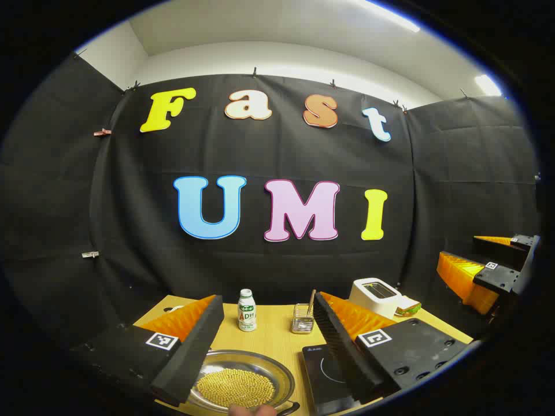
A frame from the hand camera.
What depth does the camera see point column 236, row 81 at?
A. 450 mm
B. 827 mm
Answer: B
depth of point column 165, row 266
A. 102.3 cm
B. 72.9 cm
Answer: B
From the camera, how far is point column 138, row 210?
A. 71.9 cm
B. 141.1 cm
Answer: A
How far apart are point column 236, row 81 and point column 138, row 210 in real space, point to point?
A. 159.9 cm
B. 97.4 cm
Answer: B
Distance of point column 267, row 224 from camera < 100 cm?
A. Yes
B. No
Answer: A
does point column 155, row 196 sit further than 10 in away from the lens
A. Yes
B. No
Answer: A
